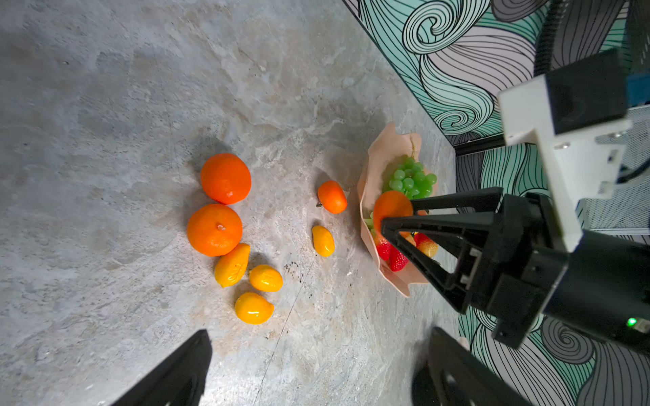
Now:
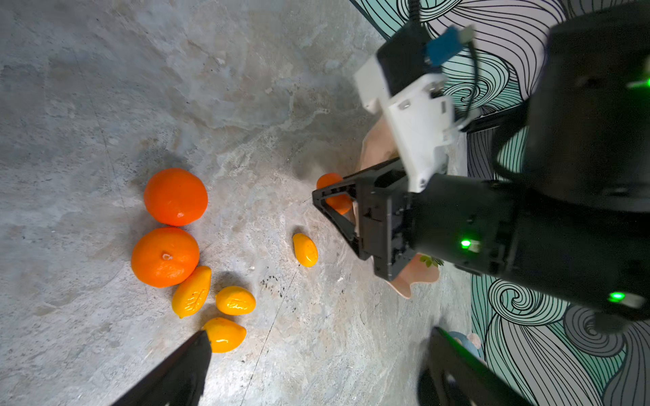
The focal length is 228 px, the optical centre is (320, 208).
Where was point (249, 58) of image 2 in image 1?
[284, 68]
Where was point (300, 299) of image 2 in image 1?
[316, 287]
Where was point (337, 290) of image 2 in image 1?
[346, 283]
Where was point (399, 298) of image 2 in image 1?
[398, 299]
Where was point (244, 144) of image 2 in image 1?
[277, 141]
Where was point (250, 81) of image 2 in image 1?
[284, 88]
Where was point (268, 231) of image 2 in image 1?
[293, 221]
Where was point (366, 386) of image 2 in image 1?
[367, 379]
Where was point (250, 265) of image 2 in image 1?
[276, 250]
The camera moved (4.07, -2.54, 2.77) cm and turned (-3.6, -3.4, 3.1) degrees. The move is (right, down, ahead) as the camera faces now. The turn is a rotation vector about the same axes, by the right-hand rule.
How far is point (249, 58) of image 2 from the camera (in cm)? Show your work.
Same point in image 1: (284, 68)
Lens distortion: small, but non-square pixels can throw off triangulation
Depth by eye ≈ 25.1 cm
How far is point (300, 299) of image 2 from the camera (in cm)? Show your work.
Same point in image 1: (316, 287)
Lens distortion: small
Without the rotation = (316, 287) rotated by (3.6, 3.4, -3.1) degrees = (333, 271)
Shift in x = 333 - 300 = 33 px
Pixels from centre = 333 - 320 = 13 px
Depth = (focal length · move right - pixels from centre · move ahead) / shift = (228 · 4.07 - 13 · 2.77) / 33 = (927.96 - 36.01) / 33 = 891.95 / 33 = 27.0 cm
